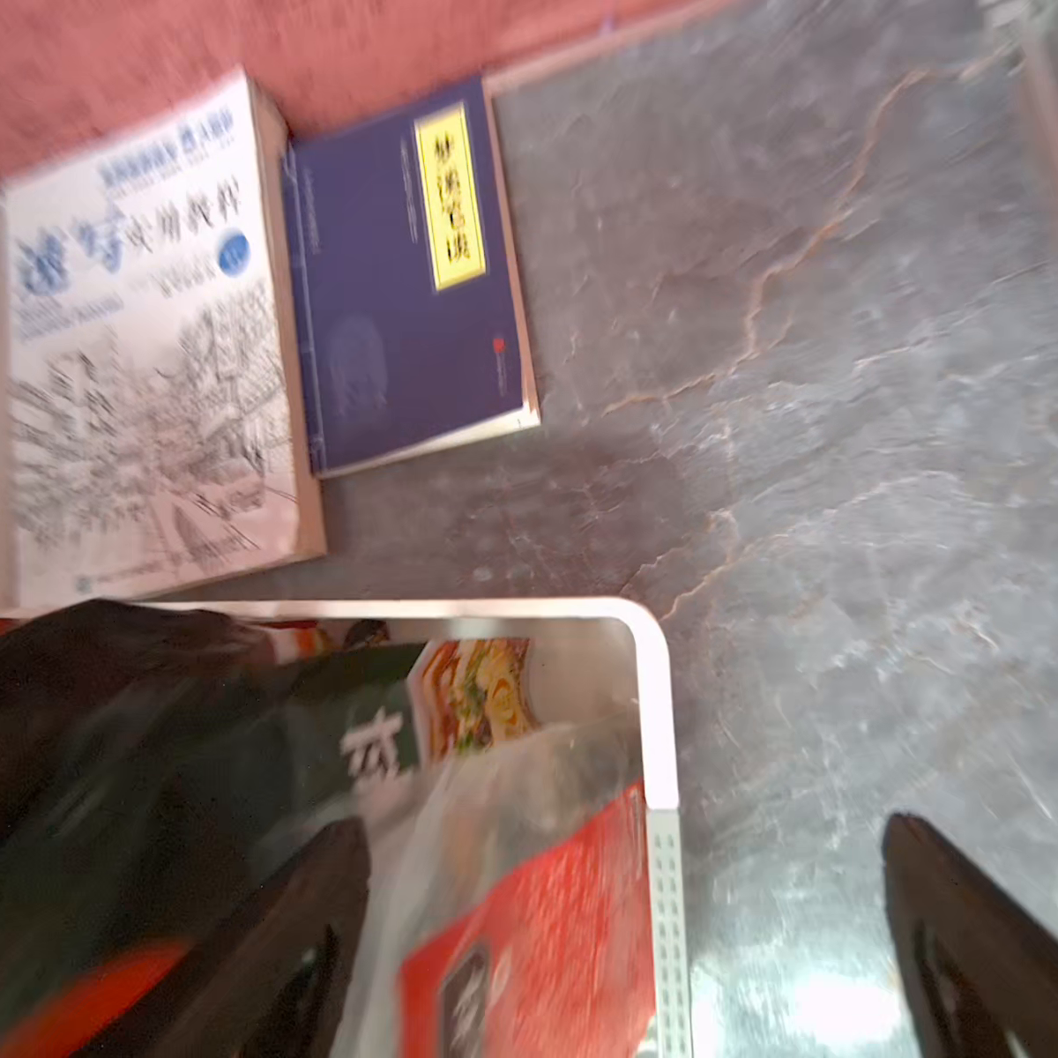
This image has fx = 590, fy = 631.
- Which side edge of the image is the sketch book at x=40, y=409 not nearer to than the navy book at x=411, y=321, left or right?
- right
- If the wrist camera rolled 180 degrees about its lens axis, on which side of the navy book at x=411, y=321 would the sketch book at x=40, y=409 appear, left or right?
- right
